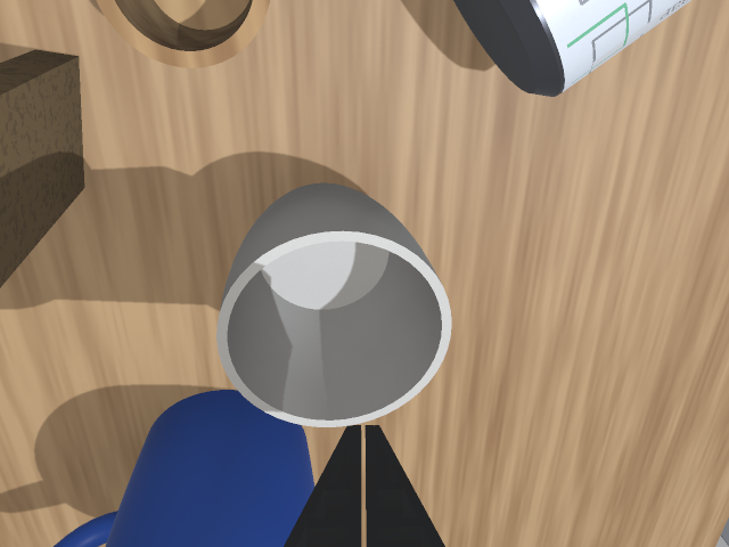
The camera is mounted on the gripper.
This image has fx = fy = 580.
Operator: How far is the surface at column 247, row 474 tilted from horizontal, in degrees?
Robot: approx. 87°
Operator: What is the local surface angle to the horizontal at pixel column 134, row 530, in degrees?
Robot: approx. 88°
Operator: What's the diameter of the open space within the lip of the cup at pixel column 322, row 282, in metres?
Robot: approx. 0.05 m
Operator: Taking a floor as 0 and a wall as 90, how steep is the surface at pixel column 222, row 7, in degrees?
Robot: approx. 0°
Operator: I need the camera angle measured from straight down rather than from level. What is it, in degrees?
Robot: approx. 29°
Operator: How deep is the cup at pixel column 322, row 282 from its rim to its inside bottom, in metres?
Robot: approx. 0.05 m
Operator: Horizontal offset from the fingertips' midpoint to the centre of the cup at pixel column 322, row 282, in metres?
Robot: approx. 0.02 m
